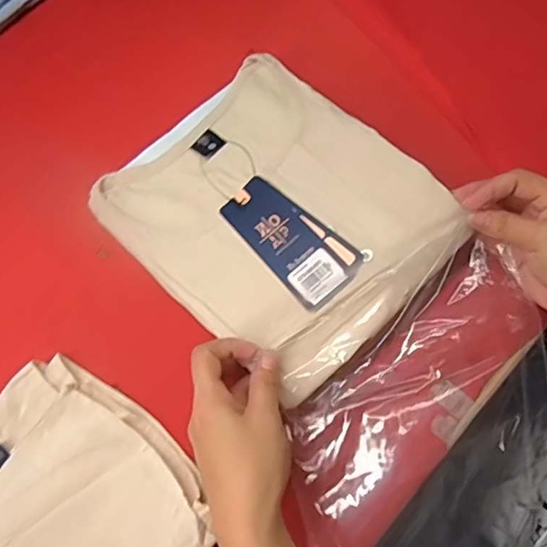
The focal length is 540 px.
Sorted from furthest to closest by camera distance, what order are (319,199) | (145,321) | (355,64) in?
(355,64) → (145,321) → (319,199)

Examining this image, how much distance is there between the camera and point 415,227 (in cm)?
40.1

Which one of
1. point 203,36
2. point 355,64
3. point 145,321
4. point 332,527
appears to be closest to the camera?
point 332,527

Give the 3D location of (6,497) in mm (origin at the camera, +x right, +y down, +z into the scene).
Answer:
(-194, 163, 392)

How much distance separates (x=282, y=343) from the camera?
389 mm

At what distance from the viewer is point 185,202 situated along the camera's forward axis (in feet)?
1.494

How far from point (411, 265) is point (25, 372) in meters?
0.310

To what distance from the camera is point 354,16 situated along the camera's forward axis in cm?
54.1

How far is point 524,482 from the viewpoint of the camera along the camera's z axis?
19.47 inches

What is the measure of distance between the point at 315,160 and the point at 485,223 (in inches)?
5.72

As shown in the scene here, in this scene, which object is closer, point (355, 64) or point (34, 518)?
point (34, 518)

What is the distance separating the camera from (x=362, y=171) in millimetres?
427

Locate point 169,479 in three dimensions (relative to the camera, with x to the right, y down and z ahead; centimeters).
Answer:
(-7.5, 14.9, 38.5)

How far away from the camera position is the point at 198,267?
426 millimetres

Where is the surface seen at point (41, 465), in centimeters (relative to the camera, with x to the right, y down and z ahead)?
(-17.1, 14.2, 39.7)

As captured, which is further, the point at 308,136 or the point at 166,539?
the point at 308,136

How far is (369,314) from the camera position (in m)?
0.388

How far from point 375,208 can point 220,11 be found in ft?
1.044

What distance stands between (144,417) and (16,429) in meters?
0.096

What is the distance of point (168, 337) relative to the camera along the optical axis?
46.6 centimetres

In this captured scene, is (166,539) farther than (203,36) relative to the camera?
No

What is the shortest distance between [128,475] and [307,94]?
1.138ft

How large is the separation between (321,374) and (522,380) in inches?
5.98
